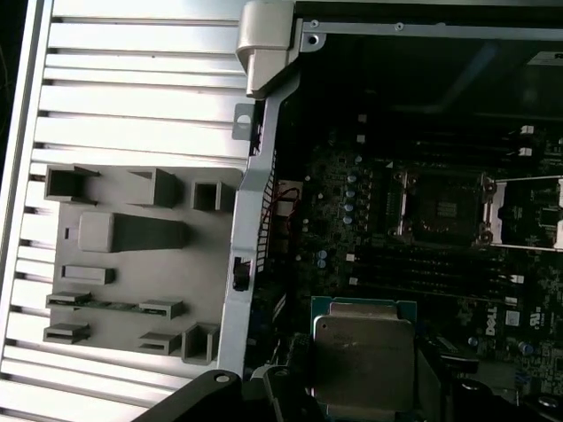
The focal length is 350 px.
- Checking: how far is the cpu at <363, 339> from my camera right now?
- ~0.141 metres
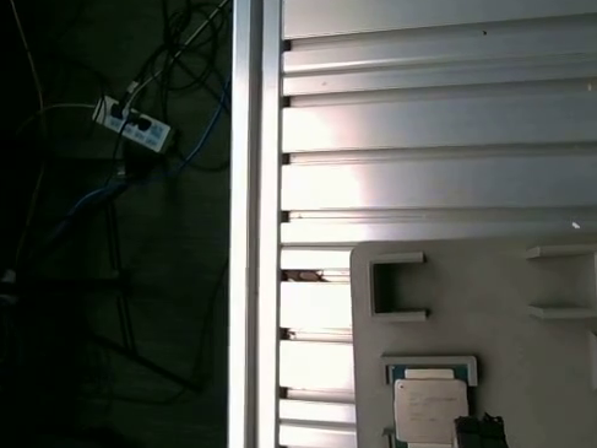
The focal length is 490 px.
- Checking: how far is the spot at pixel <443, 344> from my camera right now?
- ~0.289 metres
